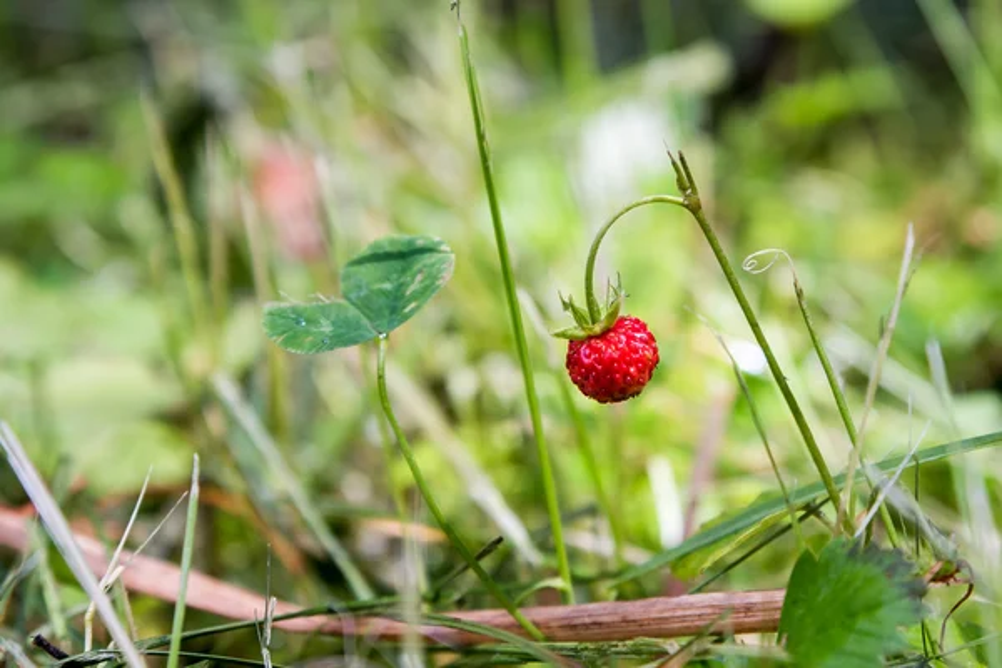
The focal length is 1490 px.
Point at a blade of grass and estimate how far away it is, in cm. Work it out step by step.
Position in the image: (874, 374)
Opposite edges: (840, 521), (914, 227)
Size in the image = sqrt((914 - 840)^2 + (521 - 227)^2) = 303 px
Real size: about 4.0 cm
Distance = focal length * real size / size in the image = 1490 * 4.0 / 303 = 19.7 cm
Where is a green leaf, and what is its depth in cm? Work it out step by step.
Position in the image: (316, 326)
Opposite edges: (264, 324), (378, 333)
Size in the image = sqrt((378 - 264)^2 + (333 - 324)^2) = 114 px
Real size: about 1.6 cm
Distance = focal length * real size / size in the image = 1490 * 1.6 / 114 = 20.9 cm
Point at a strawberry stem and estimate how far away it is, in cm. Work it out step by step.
Position in the image: (738, 293)
Opposite edges: (642, 199), (849, 530)
Size in the image = sqrt((849 - 642)^2 + (530 - 199)^2) = 390 px
Real size: about 4.9 cm
Distance = focal length * real size / size in the image = 1490 * 4.9 / 390 = 18.7 cm
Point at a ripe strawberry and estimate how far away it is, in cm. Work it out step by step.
Position in the image: (613, 361)
Opposite edges: (575, 383), (653, 338)
Size in the image = sqrt((653 - 575)^2 + (383 - 338)^2) = 90 px
Real size: about 1.2 cm
Distance = focal length * real size / size in the image = 1490 * 1.2 / 90 = 19.9 cm
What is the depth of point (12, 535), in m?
0.252
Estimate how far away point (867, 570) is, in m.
0.179
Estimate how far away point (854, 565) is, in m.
0.180
